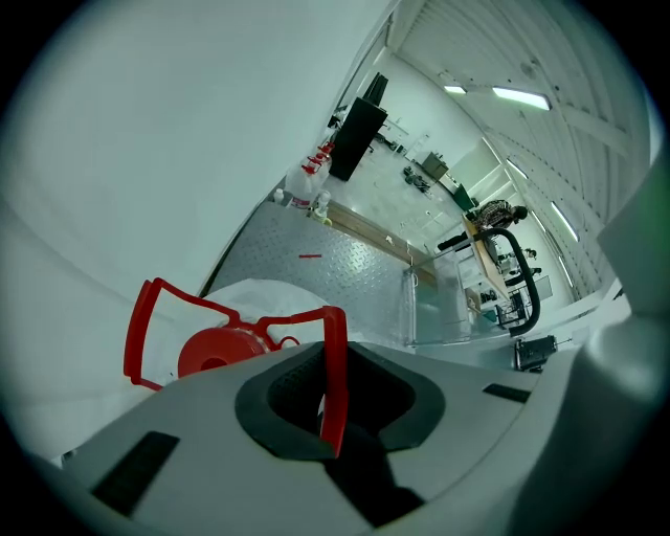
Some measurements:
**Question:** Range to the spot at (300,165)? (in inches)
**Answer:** 43.8 inches.

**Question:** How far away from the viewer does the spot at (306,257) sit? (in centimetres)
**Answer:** 78.8 centimetres.

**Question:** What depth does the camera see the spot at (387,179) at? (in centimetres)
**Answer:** 295.3 centimetres.

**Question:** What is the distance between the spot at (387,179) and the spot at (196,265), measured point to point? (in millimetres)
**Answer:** 3499 millimetres.

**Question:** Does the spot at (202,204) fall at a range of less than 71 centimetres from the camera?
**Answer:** Yes.

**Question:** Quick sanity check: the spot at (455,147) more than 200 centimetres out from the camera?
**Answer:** Yes.

